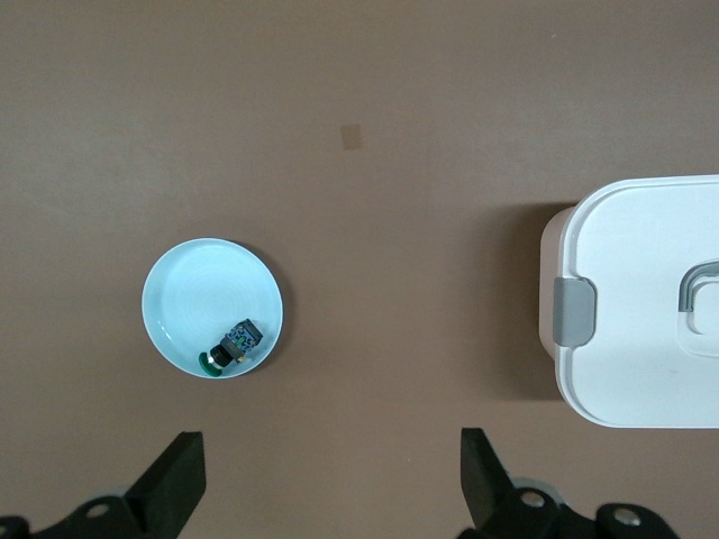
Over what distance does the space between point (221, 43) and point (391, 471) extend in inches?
23.51

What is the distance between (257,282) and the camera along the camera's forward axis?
1.855 feet

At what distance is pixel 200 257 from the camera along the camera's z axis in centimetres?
56.4

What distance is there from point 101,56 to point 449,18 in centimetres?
43.3

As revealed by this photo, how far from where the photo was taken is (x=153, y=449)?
61.0cm

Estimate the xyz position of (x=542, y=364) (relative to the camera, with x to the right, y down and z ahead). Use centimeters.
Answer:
(23.3, 11.7, 56.4)

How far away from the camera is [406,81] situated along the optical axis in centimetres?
52.6

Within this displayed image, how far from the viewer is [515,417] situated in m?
0.575

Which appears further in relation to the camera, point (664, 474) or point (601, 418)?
point (664, 474)

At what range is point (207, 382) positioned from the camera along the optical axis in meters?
0.592

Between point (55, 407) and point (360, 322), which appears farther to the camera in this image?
point (55, 407)

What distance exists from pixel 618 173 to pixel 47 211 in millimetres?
731

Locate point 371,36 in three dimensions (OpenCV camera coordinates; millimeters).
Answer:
(10, -287, 521)

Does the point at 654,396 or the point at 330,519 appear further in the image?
the point at 330,519

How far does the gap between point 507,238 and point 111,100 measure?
0.529 metres

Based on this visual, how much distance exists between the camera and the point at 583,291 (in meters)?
0.393

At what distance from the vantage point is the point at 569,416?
22.49 inches
